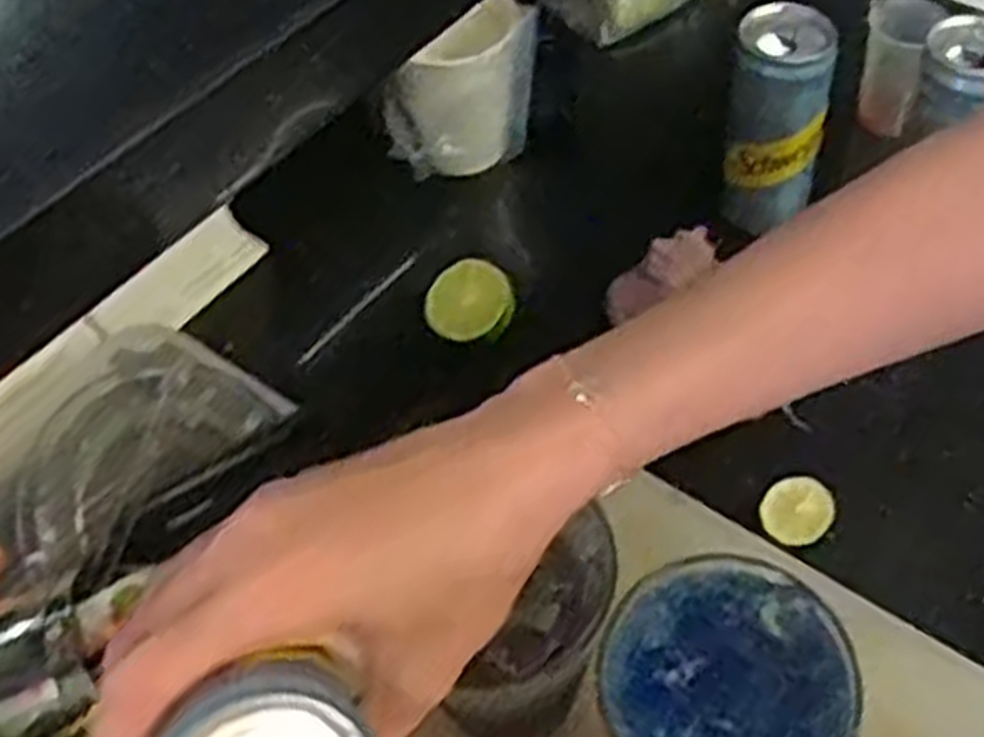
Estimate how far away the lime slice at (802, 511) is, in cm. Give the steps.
Edge pixels: (757, 511), (837, 512)
Actual size ≈ 4.2 cm
Apparent size = sqrt((837 - 757)^2 + (512 - 511)^2) = 80 px
Focal length ≈ 1120 px
Distance from the camera = focal length * actual size / apparent size = 1120 * 4.2 / 80 = 58.8 cm
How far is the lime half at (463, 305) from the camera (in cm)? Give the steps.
Edge pixels: (424, 301), (515, 301)
Actual size ≈ 5.4 cm
Apparent size = 515 - 424 = 91 px
Distance from the camera = focal length * actual size / apparent size = 1120 * 5.4 / 91 = 66.5 cm
